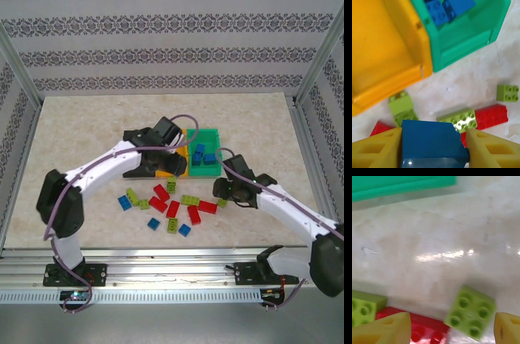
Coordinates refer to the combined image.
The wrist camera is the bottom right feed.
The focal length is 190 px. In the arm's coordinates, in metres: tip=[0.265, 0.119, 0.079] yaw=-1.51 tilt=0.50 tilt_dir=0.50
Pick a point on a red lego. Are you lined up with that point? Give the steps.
Red lego: at (425, 337)
Spot straight below the gripper: (467, 297)
Error right in the picture ≈ -0.034 m
Error up in the picture ≈ -0.035 m
Picture right, in the arm's axes = (cos(yaw), sin(yaw)) = (cos(-1.51), sin(-1.51)) = (0.061, -0.998)
Picture up, in the arm's axes = (-sin(yaw), cos(yaw)) = (0.998, 0.061)
Move = error right × picture right + error up × picture up = -0.034 × (0.061, -0.998) + (-0.035) × (0.998, 0.061) = (-0.037, 0.032) m
Goal = tip + move = (0.265, 0.119) + (-0.037, 0.032) = (0.228, 0.151) m
Distance to move = √((-0.037)² + 0.032²) = 0.049 m
Lined up (within 0.02 m)? 0.049 ≥ 0.02, so no
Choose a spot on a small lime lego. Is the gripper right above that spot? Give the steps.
Small lime lego: at (470, 312)
Spot straight below the gripper: (467, 297)
Error right in the picture ≈ 0.002 m
Error up in the picture ≈ -0.011 m
Picture right, in the arm's axes = (cos(yaw), sin(yaw)) = (cos(-1.51), sin(-1.51)) = (0.061, -0.998)
Picture up, in the arm's axes = (-sin(yaw), cos(yaw)) = (0.998, 0.061)
Move = error right × picture right + error up × picture up = 0.002 × (0.061, -0.998) + (-0.011) × (0.998, 0.061) = (-0.011, -0.003) m
Goal = tip + move = (0.265, 0.119) + (-0.011, -0.003) = (0.254, 0.116) m
Distance to move = √((-0.011)² + (-0.003)²) = 0.011 m
Lined up (within 0.02 m)? 0.011 < 0.02, so yes
